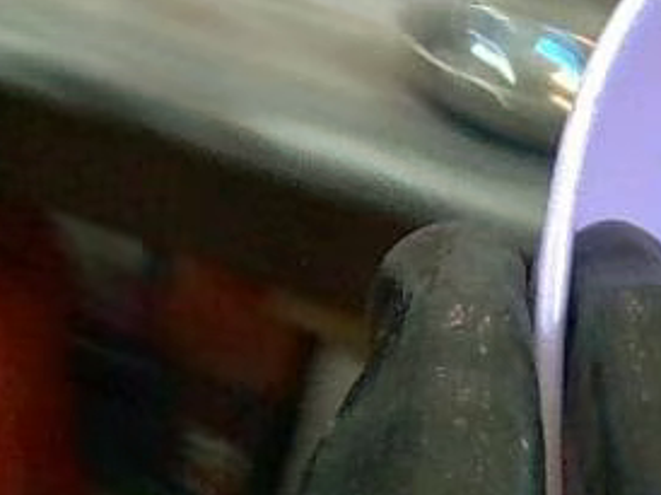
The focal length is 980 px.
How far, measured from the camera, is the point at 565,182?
0.279 ft

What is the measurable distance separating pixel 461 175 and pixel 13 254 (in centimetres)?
53.8

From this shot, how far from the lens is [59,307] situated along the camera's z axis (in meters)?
0.854

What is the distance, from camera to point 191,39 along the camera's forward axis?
47.3cm

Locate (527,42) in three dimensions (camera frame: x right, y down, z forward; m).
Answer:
(0.108, -0.112, 0.524)

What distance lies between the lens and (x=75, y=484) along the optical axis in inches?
37.97

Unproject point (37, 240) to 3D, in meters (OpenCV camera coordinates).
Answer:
(-0.243, -0.006, 0.853)

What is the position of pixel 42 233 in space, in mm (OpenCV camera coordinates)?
(-242, -13, 860)

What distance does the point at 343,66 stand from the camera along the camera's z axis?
48.9 cm

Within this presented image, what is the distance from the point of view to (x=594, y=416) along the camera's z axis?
2.55 inches

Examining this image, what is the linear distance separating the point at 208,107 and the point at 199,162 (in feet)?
0.077

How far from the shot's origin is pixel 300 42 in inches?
19.88

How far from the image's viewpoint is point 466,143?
429 mm

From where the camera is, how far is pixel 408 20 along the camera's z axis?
49.3 centimetres

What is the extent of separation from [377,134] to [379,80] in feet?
0.224
